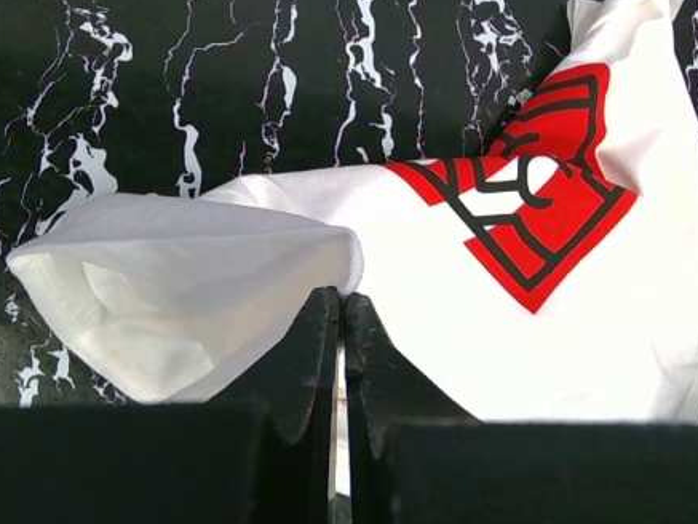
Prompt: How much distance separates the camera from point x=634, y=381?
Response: 439 millimeters.

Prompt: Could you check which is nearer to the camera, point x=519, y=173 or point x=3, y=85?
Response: Point x=3, y=85.

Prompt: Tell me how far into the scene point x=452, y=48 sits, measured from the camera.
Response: 432 millimeters.

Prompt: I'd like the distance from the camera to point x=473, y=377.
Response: 388 millimeters.

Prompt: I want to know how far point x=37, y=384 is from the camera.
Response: 321 millimeters.

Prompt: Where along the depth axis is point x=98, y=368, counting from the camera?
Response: 316 millimeters.

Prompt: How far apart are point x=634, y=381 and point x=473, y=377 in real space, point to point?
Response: 134 millimeters.

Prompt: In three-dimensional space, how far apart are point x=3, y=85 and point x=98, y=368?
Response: 158 millimeters.

